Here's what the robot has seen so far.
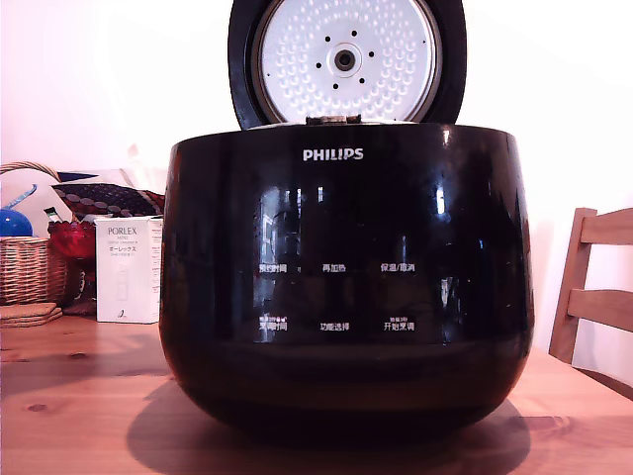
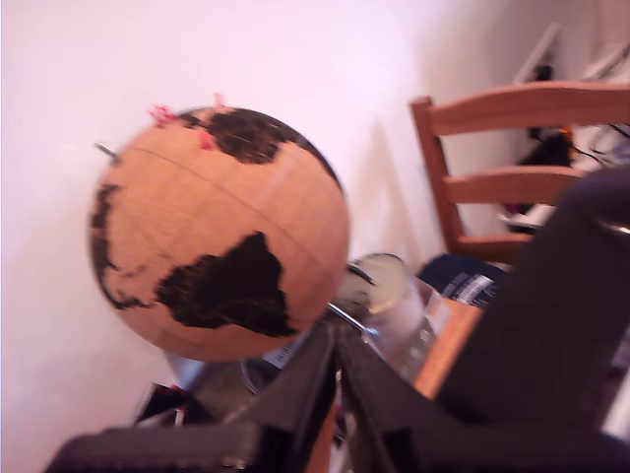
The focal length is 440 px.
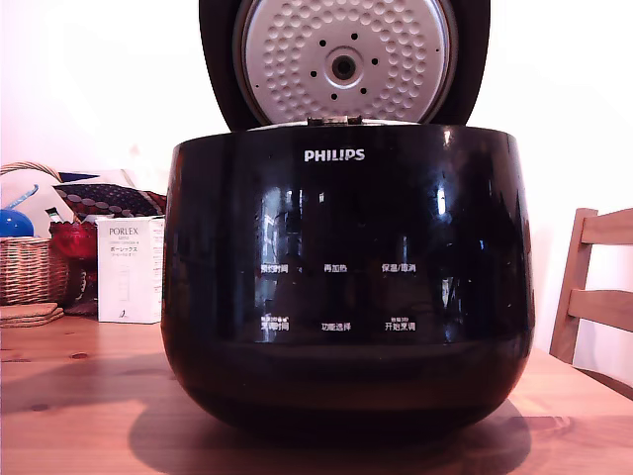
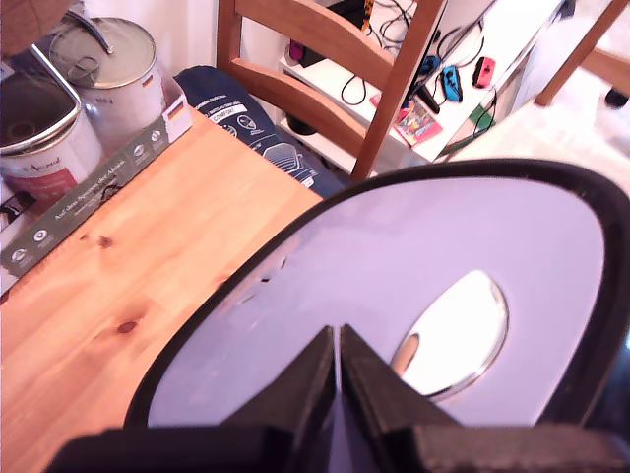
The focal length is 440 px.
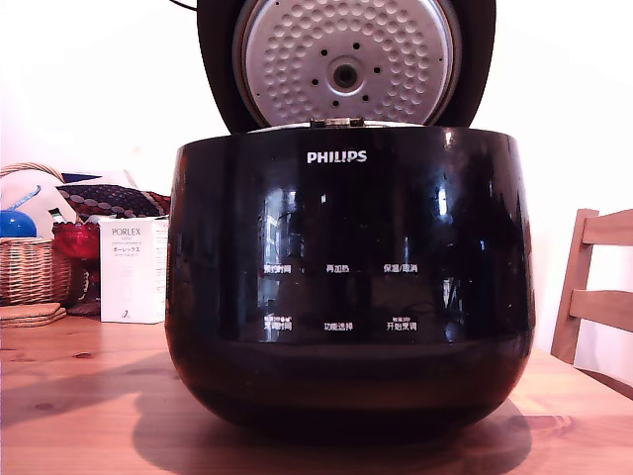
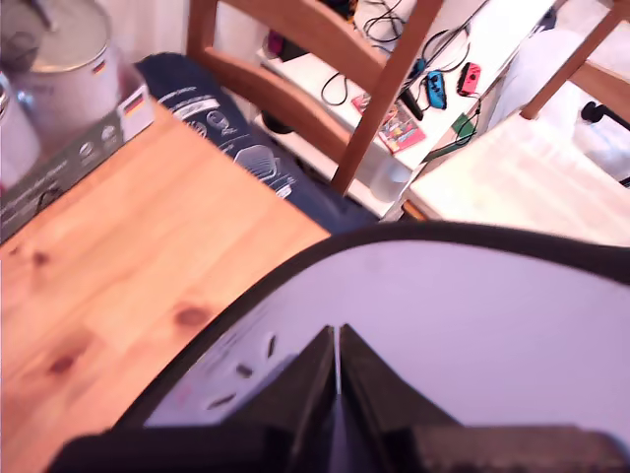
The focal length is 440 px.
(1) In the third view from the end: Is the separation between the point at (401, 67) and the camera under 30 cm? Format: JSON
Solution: {"estimate": false}
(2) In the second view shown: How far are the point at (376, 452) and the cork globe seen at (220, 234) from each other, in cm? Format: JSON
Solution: {"estimate_cm": 26.4}
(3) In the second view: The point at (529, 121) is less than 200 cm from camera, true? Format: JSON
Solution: {"estimate": true}
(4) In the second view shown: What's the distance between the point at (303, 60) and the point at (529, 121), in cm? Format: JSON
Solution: {"estimate_cm": 34.2}
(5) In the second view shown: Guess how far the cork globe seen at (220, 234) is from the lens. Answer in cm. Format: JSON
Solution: {"estimate_cm": 32.7}
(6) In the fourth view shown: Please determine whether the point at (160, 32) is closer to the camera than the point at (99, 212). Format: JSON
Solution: {"estimate": false}
